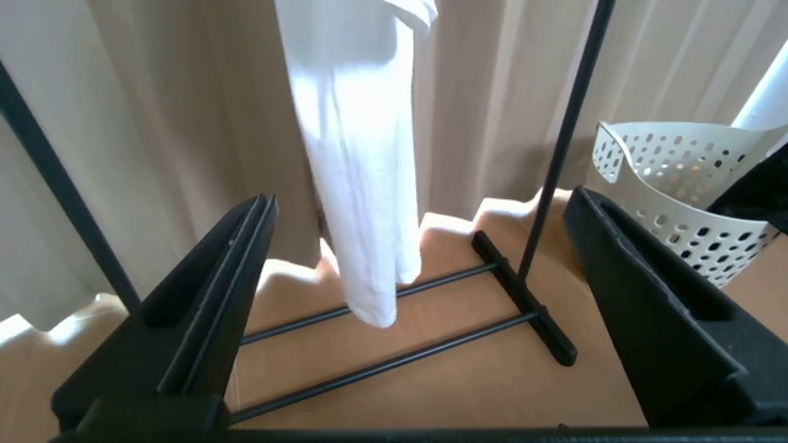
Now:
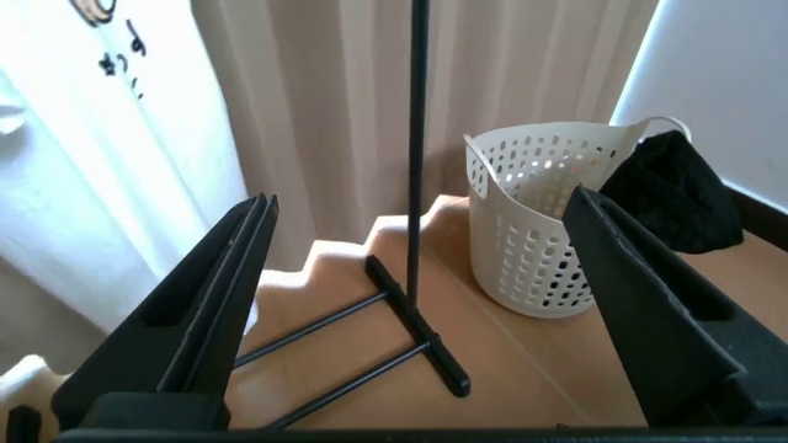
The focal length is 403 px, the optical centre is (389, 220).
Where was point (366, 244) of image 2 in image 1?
[473, 221]
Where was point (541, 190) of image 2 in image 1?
[653, 189]
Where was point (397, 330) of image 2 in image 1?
[502, 299]
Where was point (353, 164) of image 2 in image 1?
[482, 141]
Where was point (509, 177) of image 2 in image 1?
hidden
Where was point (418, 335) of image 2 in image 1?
[524, 306]
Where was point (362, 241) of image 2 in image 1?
[471, 218]
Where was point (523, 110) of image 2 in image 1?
[643, 110]
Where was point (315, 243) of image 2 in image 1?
[427, 214]
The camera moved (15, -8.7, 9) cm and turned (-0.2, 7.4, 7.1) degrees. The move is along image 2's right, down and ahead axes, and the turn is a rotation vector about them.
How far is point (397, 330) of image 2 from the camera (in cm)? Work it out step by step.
In image 1: (502, 299)
Lens distortion: small
With the camera's turn undone = (502, 299) rotated by (0.2, -7.4, -7.1) degrees = (456, 284)
Parallax in x = 456 - 397 = 59 px
Pixels from centre = 456 - 389 = 67 px
Depth = (focal length × move right - pixels from centre × move ahead) / parallax = (403 × 15 - 67 × 9) / 59 = (6045 - 603) / 59 = 5442 / 59 = 92.2 cm
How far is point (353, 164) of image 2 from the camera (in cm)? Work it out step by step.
In image 1: (482, 141)
Lens distortion: small
With the camera's turn undone = (482, 141) rotated by (0.2, -7.4, -7.1) degrees = (418, 134)
Parallax in x = 418 - 353 = 65 px
Pixels from centre = 418 - 389 = 29 px
Depth = (focal length × move right - pixels from centre × move ahead) / parallax = (403 × 15 - 29 × 9) / 65 = (6045 - 261) / 65 = 5784 / 65 = 89.0 cm
